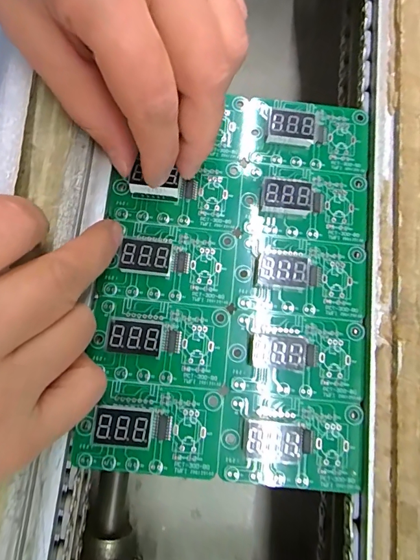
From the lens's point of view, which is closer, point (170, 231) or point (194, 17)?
point (194, 17)

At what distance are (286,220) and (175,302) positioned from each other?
0.217 feet

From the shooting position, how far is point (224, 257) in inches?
7.05

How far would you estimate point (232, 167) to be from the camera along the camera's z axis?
7.36 inches

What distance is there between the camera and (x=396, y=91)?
0.623 feet

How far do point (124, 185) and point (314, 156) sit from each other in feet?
0.314

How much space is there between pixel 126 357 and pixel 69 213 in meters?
0.069

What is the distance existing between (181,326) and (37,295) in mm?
68

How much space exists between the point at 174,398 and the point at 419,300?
11.7 centimetres

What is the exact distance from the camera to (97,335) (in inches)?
6.68

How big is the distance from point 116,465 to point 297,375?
87mm

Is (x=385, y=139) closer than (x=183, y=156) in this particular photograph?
No

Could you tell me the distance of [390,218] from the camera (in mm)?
179

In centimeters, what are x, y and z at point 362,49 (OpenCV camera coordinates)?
(8.4, -12.6, 20.7)

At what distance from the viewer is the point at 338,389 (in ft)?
0.557

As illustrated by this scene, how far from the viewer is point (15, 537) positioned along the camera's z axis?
144 mm

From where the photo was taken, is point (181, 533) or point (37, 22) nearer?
point (37, 22)

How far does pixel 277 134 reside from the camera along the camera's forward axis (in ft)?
0.604

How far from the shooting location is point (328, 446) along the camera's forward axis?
16.5cm

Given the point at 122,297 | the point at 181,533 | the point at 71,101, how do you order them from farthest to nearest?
the point at 181,533, the point at 122,297, the point at 71,101

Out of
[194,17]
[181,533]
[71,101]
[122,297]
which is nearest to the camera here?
[194,17]

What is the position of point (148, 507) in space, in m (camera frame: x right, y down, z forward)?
(-0.041, 0.153, 0.256)

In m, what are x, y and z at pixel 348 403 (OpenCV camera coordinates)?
(0.062, 0.055, 0.169)
